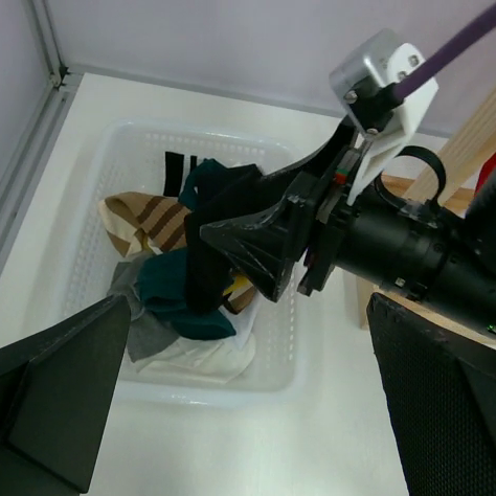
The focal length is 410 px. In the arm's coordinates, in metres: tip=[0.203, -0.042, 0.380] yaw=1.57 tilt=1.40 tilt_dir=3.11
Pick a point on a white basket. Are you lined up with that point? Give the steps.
White basket: pixel (205, 389)
Going straight down, the gripper lands at: (196, 428)
Offset right in the picture: about 0.003 m
Offset up in the picture: about 0.023 m
Picture right, in the arm's axes = (cos(yaw), sin(yaw)) = (cos(1.57), sin(1.57)) = (0.001, 1.000)
Picture up, in the arm's axes = (-sin(yaw), cos(yaw)) = (-1.000, 0.001)
Move = offset right * picture right + offset up * picture up = 0.003 * (0.001, 1.000) + 0.023 * (-1.000, 0.001) = (-0.023, 0.003) m
Target = tip + move = (0.203, -0.042) + (-0.023, 0.003) = (0.180, -0.039) m
Length of the move = sqrt((-0.023)^2 + 0.003^2) = 0.023 m
Lined up (within 0.02 m)? 0.023 >= 0.02, so no
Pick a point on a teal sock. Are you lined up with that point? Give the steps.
Teal sock: pixel (176, 298)
Going straight down, the gripper lands at: (196, 428)
Offset right in the picture: about -0.033 m
Offset up in the picture: about 0.125 m
Picture right, in the arm's axes = (cos(yaw), sin(yaw)) = (cos(1.57), sin(1.57)) = (0.001, 1.000)
Picture up, in the arm's axes = (-sin(yaw), cos(yaw)) = (-1.000, 0.001)
Move = offset right * picture right + offset up * picture up = -0.033 * (0.001, 1.000) + 0.125 * (-1.000, 0.001) = (-0.125, -0.033) m
Target = tip + move = (0.203, -0.042) + (-0.125, -0.033) = (0.078, -0.075) m
Length of the move = sqrt((-0.125)^2 + (-0.033)^2) = 0.129 m
Lined up (within 0.02 m)? 0.129 >= 0.02, so no
